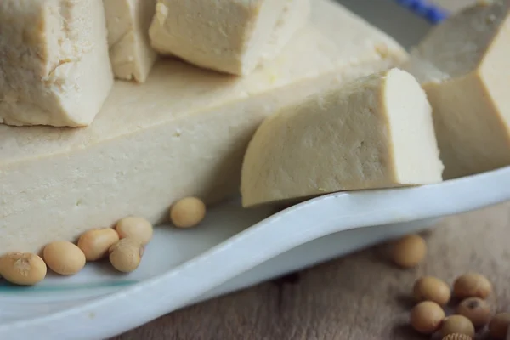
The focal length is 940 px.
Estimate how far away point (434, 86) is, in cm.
19.4
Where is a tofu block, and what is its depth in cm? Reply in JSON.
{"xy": [344, 142], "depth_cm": 17.5}
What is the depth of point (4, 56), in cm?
16.3
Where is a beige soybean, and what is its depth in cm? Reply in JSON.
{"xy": [64, 257], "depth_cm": 17.6}
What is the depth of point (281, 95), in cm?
19.4
